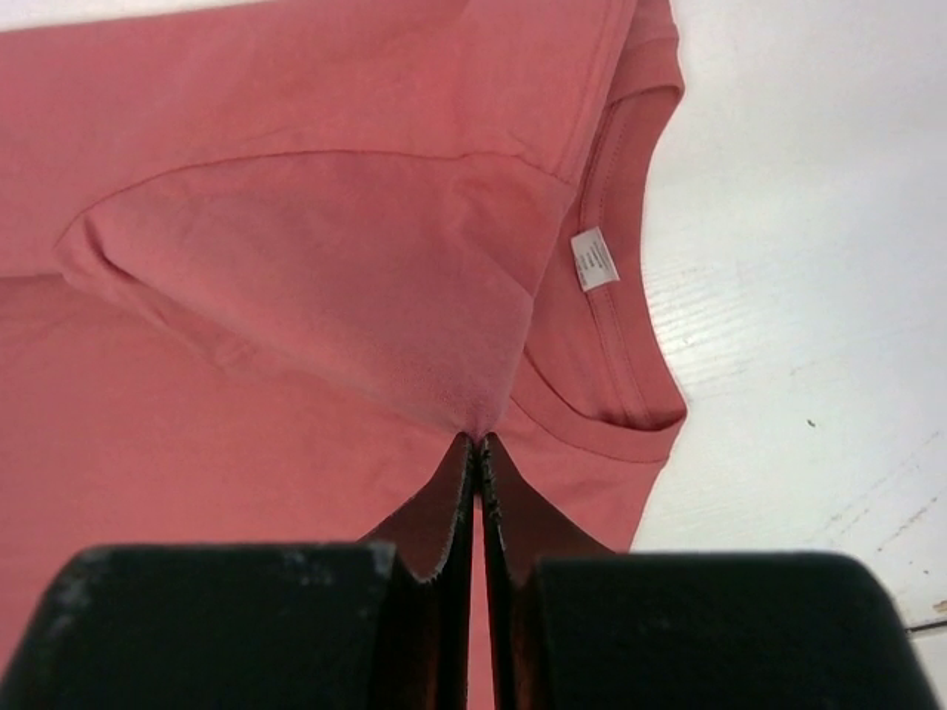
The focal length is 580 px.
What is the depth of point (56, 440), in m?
0.324
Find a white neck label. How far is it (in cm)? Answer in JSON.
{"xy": [594, 258], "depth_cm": 26.3}
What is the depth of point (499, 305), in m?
0.204
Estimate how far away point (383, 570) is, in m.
0.036
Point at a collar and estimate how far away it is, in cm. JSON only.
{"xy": [610, 148], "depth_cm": 26.1}
